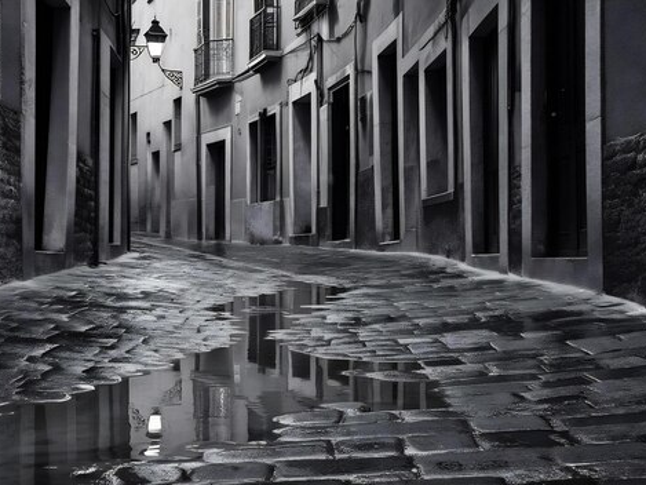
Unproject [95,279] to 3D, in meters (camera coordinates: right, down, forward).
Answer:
(-2.17, 0.35, 9.49)

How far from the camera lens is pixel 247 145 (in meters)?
22.5

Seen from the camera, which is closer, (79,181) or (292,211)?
(79,181)

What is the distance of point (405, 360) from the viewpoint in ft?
16.5

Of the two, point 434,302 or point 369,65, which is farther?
point 369,65

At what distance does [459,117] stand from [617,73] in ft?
15.6

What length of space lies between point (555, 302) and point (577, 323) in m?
1.02

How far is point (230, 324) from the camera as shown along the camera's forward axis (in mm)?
6605

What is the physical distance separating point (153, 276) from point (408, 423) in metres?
7.35

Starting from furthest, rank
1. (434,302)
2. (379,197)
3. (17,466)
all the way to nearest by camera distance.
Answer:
(379,197)
(434,302)
(17,466)

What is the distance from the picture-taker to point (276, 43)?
2078 cm

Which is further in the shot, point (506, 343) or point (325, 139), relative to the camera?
point (325, 139)

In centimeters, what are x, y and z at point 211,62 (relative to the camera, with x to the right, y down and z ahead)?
(-267, -430, 2383)

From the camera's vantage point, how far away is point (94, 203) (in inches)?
475

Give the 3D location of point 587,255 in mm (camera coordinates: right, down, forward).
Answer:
(1953, 97, 7450)

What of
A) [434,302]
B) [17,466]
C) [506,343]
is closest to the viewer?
[17,466]

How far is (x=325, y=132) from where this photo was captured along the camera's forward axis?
58.0ft

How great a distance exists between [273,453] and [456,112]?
29.4 feet

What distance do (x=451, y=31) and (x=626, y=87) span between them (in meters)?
5.11

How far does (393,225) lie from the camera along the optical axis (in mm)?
14697

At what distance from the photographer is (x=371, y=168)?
50.8 ft

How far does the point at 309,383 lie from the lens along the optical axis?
14.3 ft

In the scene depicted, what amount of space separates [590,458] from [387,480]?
0.61 meters
